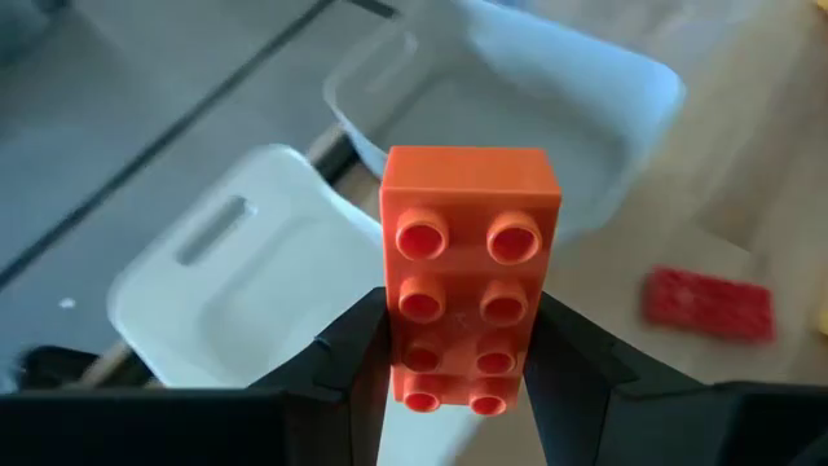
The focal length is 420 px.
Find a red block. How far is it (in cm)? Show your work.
Location: (722, 308)
Edge pixels: (705, 331), (716, 278)
Span in pixels = sqrt((716 - 705)^2 + (331 - 278)^2) = 54 px
Actual span ≈ 3.3 cm
Distance = focal length * actual span / span in pixels = 420 * 3.3 / 54 = 25.7 cm
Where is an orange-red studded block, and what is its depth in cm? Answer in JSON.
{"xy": [470, 198], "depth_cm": 7.3}
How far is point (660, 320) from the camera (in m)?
0.252
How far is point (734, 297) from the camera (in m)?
0.244
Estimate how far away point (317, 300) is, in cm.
29.1
